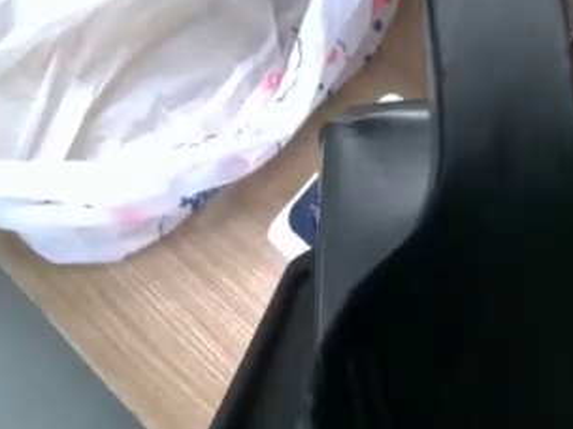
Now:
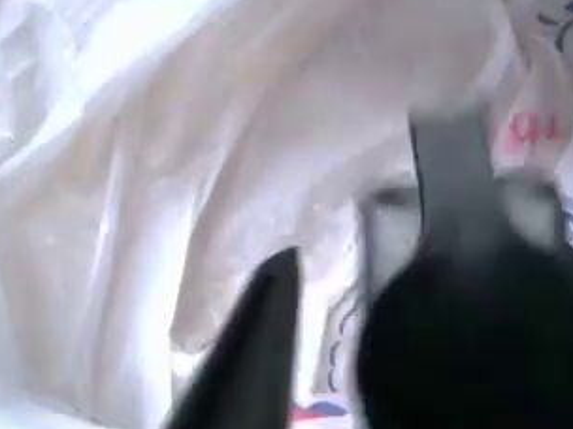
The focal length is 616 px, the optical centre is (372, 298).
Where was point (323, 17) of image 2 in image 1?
[180, 12]
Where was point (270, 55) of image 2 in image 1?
[148, 26]
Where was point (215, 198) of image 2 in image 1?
[105, 95]
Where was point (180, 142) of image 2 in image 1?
[89, 62]
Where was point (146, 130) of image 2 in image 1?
[70, 51]
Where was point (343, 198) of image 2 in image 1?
[177, 106]
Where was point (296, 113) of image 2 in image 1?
[158, 59]
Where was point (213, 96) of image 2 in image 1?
[112, 42]
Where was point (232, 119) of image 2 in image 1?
[121, 55]
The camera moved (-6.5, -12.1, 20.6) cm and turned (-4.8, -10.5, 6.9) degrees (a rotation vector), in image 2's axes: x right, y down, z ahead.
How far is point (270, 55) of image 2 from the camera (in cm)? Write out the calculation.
Match in image 1: (148, 26)
Lens distortion: small
Corrected for the turn = (148, 26) rotated by (4.8, 10.5, -6.9) degrees = (230, 1)
Disparity in y = 1 - 55 = -54 px
Pixels from centre = 1 - 298 = -297 px
Depth = (focal length * move down - pixels from centre * move ahead) / disparity = (616 * (-12.1) - (-297) * 20.6) / (-54) = (-7453.6 - (-6118.2)) / (-54) = -1335.4 / (-54) = 24.7 cm
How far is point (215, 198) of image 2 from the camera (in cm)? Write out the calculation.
Match in image 1: (105, 95)
Lens distortion: small
Corrected for the turn = (105, 95) rotated by (4.8, 10.5, -6.9) degrees = (201, 77)
Disparity in y = 77 - 198 = -121 px
Pixels from centre = 77 - 298 = -221 px
Depth = (focal length * move down - pixels from centre * move ahead) / disparity = (616 * (-12.1) - (-221) * 20.6) / (-121) = (-7453.6 - (-4552.6)) / (-121) = -2901 / (-121) = 24.0 cm
